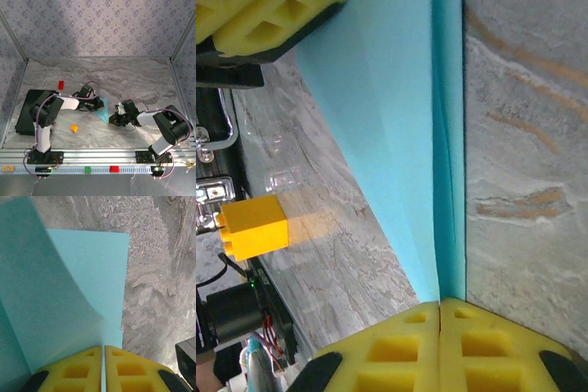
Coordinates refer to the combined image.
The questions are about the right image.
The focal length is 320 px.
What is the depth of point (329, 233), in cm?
17.1
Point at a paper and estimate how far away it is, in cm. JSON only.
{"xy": [394, 123], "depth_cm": 9.3}
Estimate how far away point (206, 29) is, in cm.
8.0
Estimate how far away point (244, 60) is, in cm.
10.2
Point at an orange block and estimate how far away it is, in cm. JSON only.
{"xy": [252, 225], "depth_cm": 23.2}
